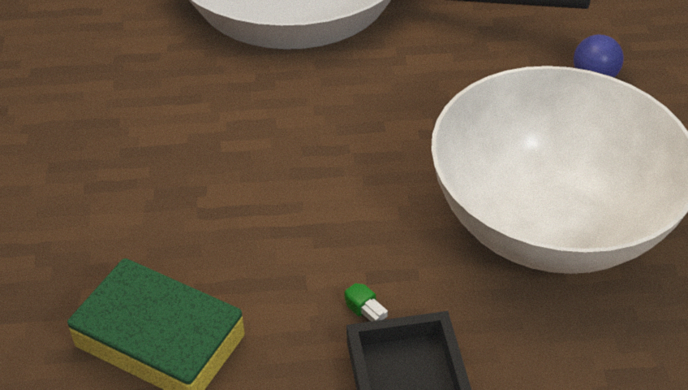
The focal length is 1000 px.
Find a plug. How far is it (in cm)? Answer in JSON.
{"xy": [364, 302], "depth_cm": 71.2}
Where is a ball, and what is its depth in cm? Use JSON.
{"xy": [599, 55], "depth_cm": 86.5}
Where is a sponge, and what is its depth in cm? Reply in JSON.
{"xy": [156, 327], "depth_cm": 67.8}
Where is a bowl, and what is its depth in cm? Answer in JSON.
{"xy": [562, 167], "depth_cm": 81.2}
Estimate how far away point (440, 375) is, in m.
0.681
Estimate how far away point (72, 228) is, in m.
0.779
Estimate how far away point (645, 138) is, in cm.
77.9
